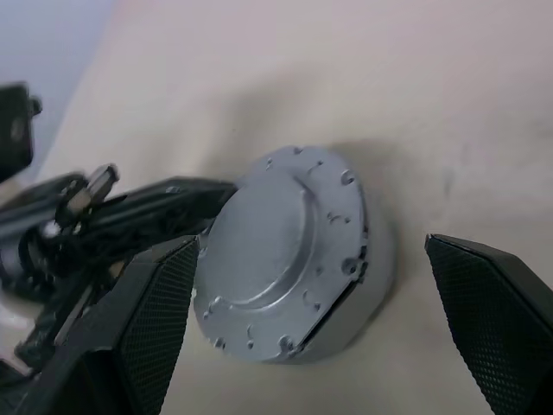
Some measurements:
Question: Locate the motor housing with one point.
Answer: (350, 323)

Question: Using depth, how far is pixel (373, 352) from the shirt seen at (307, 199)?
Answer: I can't tell, because I don't see any shirt.

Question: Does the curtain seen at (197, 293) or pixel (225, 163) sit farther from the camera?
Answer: The camera can't see the curtain from here.

